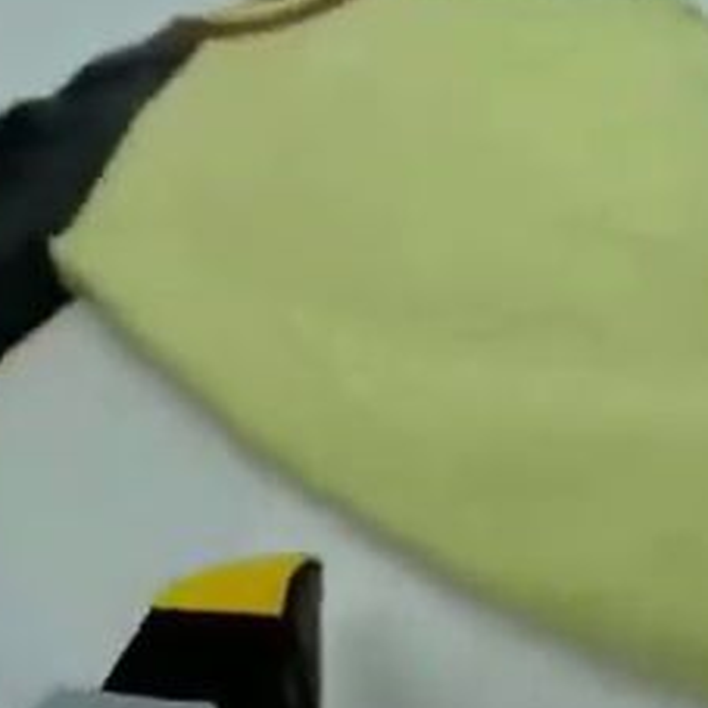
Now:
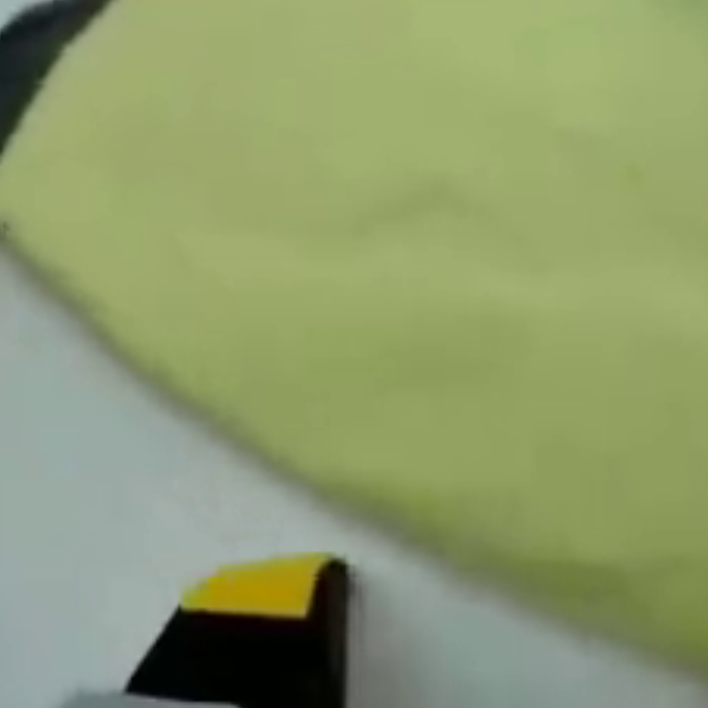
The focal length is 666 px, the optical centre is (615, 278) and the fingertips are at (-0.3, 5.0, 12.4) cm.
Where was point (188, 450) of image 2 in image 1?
[278, 515]
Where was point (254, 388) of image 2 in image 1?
[344, 461]
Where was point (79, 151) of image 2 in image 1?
[160, 213]
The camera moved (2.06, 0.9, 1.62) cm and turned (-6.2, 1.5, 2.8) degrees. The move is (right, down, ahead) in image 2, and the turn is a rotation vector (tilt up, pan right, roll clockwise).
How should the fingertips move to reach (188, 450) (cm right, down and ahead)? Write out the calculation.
Match in image 1: (278, 515)
Lens distortion: too large to triangulate
Depth by eye: about 13.1 cm
Right of the camera: about -10.2 cm
Down from the camera: about 4.1 cm
From the fingertips = (right, down, depth) - fingertips = (-10.2, 4.1, 13.1) - (-0.3, 5.0, 12.4) = (-9.9, -0.9, 0.7) cm
Between the fingers? no
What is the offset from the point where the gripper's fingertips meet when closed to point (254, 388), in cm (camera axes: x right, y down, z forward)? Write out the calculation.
Match in image 1: (344, 461)
Lens distortion: too large to triangulate
Depth by eye: about 14.2 cm
Right of the camera: about -8.7 cm
Down from the camera: about 2.6 cm
From the fingertips = (right, down, depth) - fingertips = (-8.7, 2.6, 14.2) - (-0.3, 5.0, 12.4) = (-8.4, -2.4, 1.8) cm
Between the fingers? no
